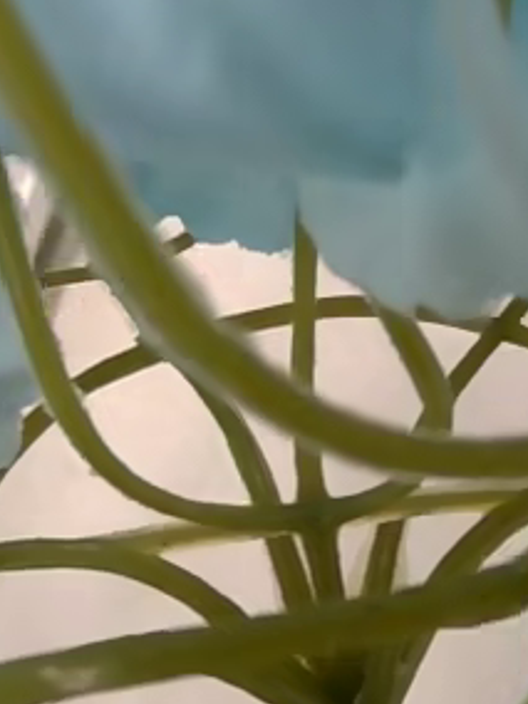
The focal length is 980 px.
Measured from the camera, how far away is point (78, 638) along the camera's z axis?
1.755 feet

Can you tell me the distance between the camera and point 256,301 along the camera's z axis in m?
0.51

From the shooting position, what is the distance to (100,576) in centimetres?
53.3

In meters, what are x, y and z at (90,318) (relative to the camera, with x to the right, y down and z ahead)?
(-0.106, -0.019, 0.619)

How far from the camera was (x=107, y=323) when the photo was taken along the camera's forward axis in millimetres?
603

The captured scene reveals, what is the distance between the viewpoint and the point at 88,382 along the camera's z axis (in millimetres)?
601

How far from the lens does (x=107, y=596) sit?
521mm

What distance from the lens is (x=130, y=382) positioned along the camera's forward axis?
22.44 inches

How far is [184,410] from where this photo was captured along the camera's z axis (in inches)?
20.73

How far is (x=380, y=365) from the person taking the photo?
1.437ft
